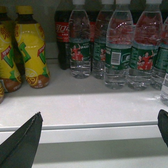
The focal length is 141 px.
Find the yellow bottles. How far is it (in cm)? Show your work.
Position in the image: (31, 52)
Edge pixels: (18, 48), (45, 45)
Size in pixels = sqrt((45 - 18)**2 + (48 - 45)**2) = 27 px
Actual size ~ 6.3 cm
Depth = focal length * actual size / size in pixels = 141 * 6.3 / 27 = 32.9 cm
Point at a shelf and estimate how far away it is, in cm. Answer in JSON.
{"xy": [76, 105], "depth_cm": 33.6}
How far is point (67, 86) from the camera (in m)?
0.409
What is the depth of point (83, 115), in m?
0.307
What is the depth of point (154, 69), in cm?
36.8
